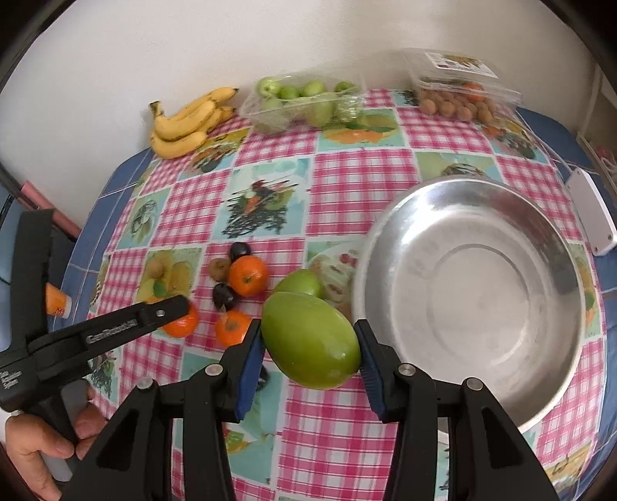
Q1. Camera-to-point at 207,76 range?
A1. 33.2 cm.

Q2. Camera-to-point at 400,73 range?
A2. 29.6 cm.

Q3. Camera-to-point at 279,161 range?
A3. 29.6 cm.

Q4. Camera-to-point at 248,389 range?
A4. 7.5 cm.

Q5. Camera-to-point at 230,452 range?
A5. 16.2 cm.

